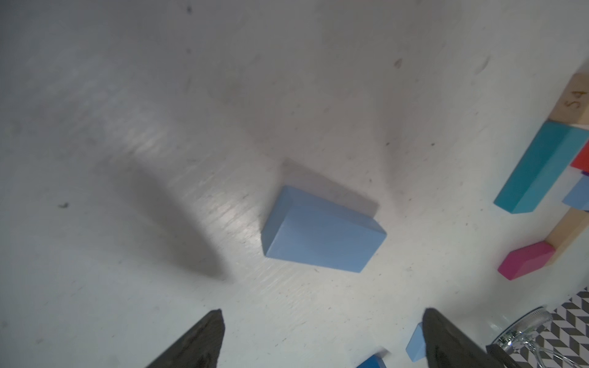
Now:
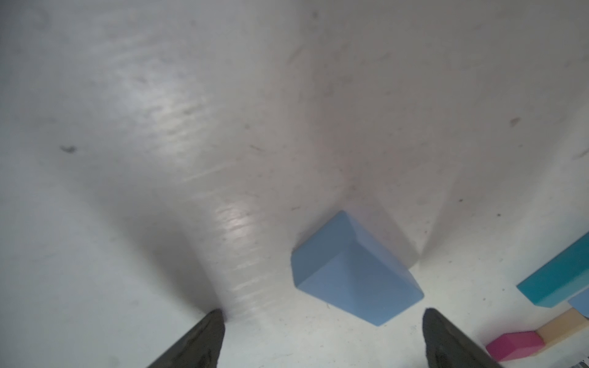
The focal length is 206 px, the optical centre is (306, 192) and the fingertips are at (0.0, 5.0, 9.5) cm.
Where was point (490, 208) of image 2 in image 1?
[422, 140]
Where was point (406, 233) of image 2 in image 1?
[352, 187]
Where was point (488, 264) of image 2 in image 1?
[450, 190]
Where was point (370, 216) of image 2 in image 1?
[312, 183]
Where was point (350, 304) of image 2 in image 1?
[319, 258]
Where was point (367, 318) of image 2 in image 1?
[342, 266]
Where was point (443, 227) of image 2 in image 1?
[386, 171]
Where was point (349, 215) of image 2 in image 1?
[292, 187]
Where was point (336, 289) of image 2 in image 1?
[299, 248]
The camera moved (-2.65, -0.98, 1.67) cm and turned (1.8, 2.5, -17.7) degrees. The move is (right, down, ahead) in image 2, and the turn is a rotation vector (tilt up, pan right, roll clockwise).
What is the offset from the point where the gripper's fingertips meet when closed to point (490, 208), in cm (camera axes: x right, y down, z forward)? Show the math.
Match in image 1: (422, 140)
Lens distortion: small
With the camera's turn undone = (422, 140) rotated by (-1.8, -2.5, 17.7) degrees = (419, 183)
Shift in x = 419 − 490 = -71 px
Pixels from centre = 419 − 306 = 113 px
Depth = (focal length × move right − pixels from centre × move ahead) / shift = (206 × (-2.65) − 113 × 1.67) / (-71) = (-545.9 − 188.71) / (-71) = -734.61 / (-71) = 10.3 cm
Right of the camera = (x − centre x) × depth / focal length = (490 − 306) × 10.3 / 206 = 9.2 cm
Down from the camera = (y − centre y) × depth / focal length = (208 − 192) × 10.3 / 206 = 0.8 cm
From the fingertips = (right, down, depth) − fingertips = (9.2, 0.8, 10.3) − (0.0, 5.0, 9.5) = (9.2, -4.2, 0.8) cm
If I closed now, would that point be between the fingertips? no
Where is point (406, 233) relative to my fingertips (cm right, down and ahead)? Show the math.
Match in image 1: (352, 187)
Lens distortion: small
With the camera's turn undone = (352, 187) rotated by (-1.8, -2.5, 17.7) degrees = (341, 206)
Shift in x = 341 − 406 = -65 px
Pixels from centre = 341 − 306 = 35 px
Depth = (focal length × move right − pixels from centre × move ahead) / shift = (206 × (-2.65) − 35 × 1.67) / (-65) = (-545.9 − 58.45) / (-65) = -604.35 / (-65) = 9.3 cm
Right of the camera = (x − centre x) × depth / focal length = (406 − 306) × 9.3 / 206 = 4.5 cm
Down from the camera = (y − centre y) × depth / focal length = (233 − 192) × 9.3 / 206 = 1.9 cm
From the fingertips = (right, down, depth) − fingertips = (4.5, 1.9, 9.3) − (0.0, 5.0, 9.5) = (4.5, -3.1, -0.2) cm
If I closed now, would that point be between the fingertips? no
